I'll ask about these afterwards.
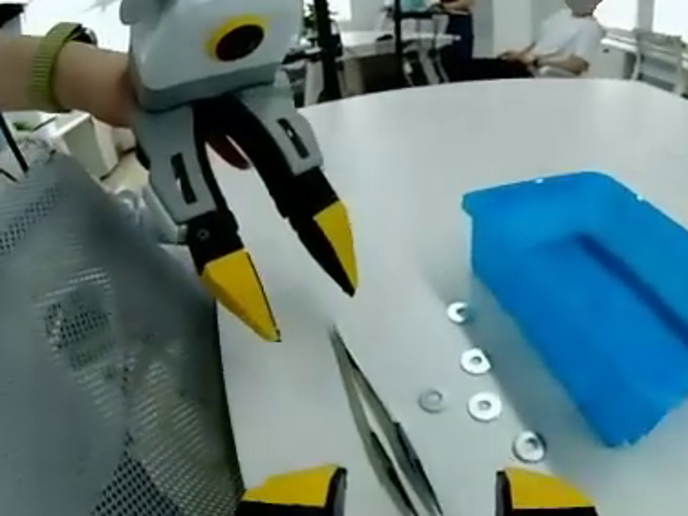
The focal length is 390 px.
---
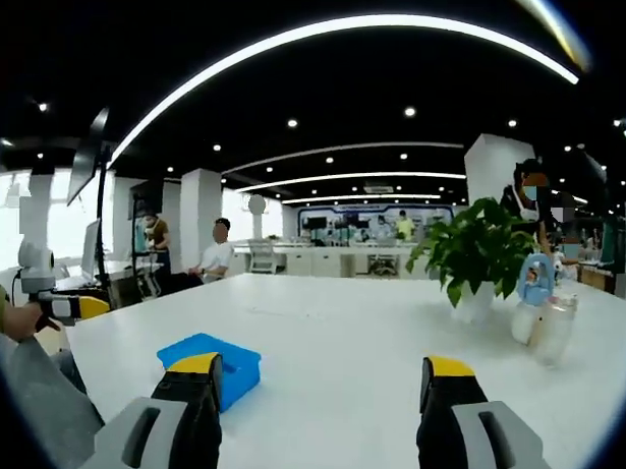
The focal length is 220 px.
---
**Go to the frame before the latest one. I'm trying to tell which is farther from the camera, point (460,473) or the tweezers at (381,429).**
The tweezers at (381,429) is the more distant one.

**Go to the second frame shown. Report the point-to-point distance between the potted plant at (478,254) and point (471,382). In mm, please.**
The distance is about 423 mm.

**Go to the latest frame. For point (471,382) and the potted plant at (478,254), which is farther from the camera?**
The potted plant at (478,254) is the farther one.

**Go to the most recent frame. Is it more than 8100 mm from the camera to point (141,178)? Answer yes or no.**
no

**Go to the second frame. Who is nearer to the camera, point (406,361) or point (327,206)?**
Closer: point (406,361)

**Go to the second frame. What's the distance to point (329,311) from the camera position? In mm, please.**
It's 652 mm away.

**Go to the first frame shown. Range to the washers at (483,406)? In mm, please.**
168 mm from the camera.

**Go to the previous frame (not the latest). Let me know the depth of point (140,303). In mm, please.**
Roughly 219 mm from the viewpoint.

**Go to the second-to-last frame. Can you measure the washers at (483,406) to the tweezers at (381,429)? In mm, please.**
It's about 51 mm.

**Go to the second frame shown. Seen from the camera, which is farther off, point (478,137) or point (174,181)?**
Point (174,181) is more distant.

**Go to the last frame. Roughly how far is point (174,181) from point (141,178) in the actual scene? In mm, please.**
It comes to 871 mm.

